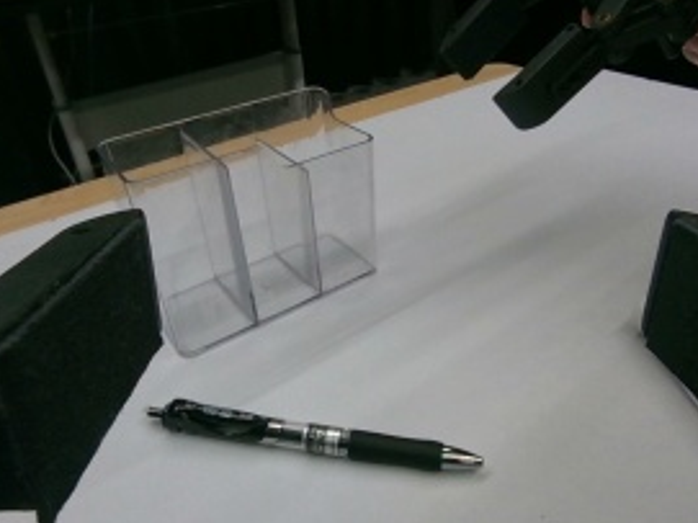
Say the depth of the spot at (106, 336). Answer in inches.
~3.2 inches
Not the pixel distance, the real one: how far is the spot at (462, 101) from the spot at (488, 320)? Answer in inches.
~14.4 inches
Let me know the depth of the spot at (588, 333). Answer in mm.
~287 millimeters
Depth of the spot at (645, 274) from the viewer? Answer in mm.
~325 millimeters
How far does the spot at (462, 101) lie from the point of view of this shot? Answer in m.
~0.601 meters
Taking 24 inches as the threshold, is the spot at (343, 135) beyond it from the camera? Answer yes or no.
no
